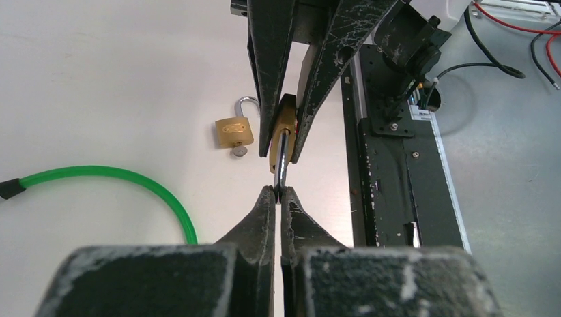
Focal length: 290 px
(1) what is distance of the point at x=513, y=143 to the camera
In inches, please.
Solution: 18.8 in
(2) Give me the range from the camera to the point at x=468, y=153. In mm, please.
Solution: 457 mm
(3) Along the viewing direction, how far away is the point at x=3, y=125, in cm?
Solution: 39.4 cm
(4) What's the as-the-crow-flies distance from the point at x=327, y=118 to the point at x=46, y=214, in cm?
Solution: 39.2 cm
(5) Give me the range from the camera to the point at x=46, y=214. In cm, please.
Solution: 34.7 cm
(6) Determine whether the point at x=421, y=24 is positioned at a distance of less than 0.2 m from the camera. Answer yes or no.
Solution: No
